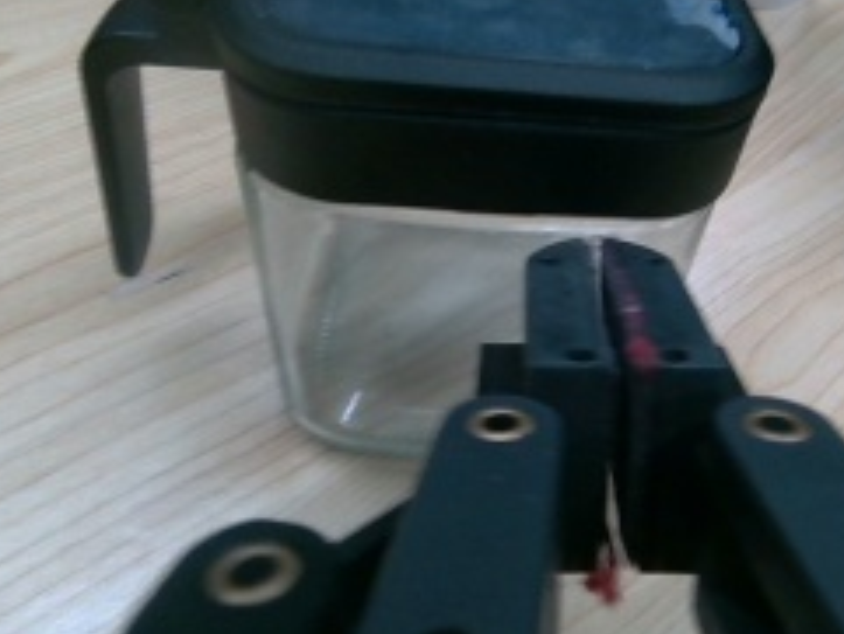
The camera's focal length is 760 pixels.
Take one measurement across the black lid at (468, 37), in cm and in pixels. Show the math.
Physical size ≈ 9.0 cm
Edge pixels: (139, 15), (768, 57)
Size in the image = sqrt((768 - 139)^2 + (57 - 15)^2) = 630 px
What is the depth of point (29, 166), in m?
0.196
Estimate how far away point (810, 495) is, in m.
0.062
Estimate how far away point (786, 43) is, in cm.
29.3
